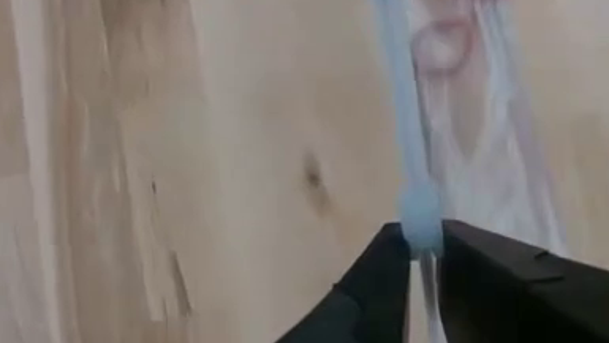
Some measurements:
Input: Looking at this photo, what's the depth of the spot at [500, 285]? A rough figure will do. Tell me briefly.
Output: Roughly 6 centimetres from the viewpoint.
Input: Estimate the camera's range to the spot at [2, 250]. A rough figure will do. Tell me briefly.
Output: 25 centimetres or so.
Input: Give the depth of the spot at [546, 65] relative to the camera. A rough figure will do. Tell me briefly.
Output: 23 centimetres from the camera.
